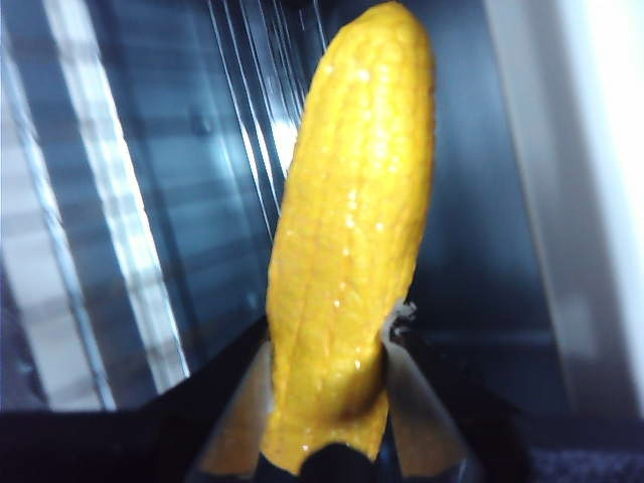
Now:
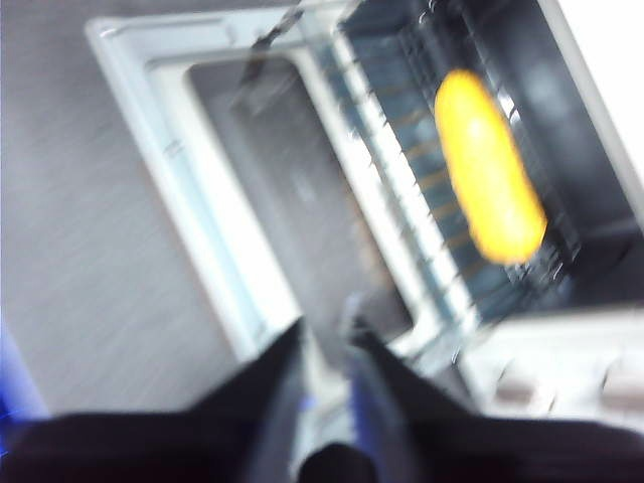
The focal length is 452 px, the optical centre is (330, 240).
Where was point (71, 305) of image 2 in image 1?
out of view
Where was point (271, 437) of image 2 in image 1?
on the gripper
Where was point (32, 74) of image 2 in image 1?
out of view
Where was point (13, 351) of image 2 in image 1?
out of view
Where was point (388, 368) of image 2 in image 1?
on the gripper
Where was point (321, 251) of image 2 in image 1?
out of view
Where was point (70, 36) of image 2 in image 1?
out of view
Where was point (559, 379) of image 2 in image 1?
out of view
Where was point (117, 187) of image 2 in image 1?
out of view
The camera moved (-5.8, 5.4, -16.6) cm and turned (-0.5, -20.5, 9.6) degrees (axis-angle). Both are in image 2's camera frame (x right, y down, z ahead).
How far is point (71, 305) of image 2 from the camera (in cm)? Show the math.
Match in image 1: out of view, so can't triangulate
Estimated depth ≈ 25.9 cm
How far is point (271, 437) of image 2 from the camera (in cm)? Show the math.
Match in image 1: it moves with the camera, so can't triangulate
Estimated depth ≈ 8.1 cm
